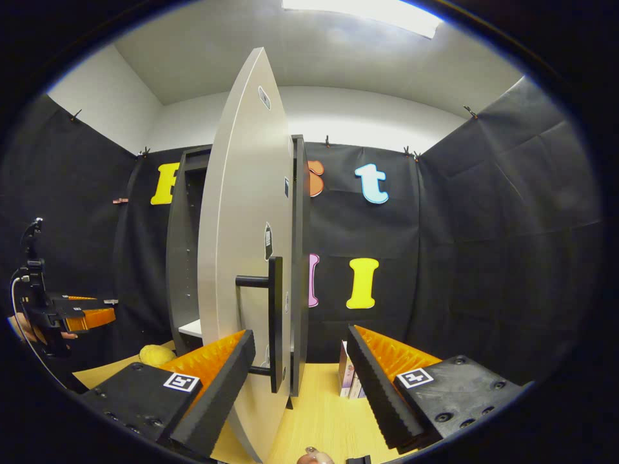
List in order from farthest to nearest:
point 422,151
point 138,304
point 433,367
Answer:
point 422,151 → point 138,304 → point 433,367

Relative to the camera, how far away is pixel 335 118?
56.82 inches

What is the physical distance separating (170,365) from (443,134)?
235.0 centimetres

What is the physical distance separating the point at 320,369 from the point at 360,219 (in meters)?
0.799

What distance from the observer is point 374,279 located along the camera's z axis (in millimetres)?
970

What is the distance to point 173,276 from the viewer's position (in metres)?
0.459

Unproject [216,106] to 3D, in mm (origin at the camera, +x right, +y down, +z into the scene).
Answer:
(-731, -1180, 1277)

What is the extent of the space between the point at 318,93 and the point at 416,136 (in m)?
0.983

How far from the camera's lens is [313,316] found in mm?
919

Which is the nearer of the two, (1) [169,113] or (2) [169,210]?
(2) [169,210]

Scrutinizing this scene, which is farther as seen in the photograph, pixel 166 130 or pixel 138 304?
pixel 166 130

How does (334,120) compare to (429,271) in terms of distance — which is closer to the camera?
(429,271)

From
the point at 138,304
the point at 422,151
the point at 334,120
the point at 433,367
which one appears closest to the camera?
the point at 433,367

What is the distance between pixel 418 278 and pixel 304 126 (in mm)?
1406

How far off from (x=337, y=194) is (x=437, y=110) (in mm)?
1963

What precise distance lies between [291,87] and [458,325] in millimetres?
2307

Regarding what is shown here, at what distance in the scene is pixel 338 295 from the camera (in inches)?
37.22

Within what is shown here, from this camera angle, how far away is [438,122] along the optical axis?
1558 mm

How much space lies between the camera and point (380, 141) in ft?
4.597

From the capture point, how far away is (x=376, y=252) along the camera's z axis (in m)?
0.992

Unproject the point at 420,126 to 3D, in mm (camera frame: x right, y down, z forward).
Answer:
(1062, -1126, 1516)

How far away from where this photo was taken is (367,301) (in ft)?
3.119

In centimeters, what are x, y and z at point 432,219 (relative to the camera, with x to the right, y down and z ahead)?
(64.9, -7.8, 94.7)
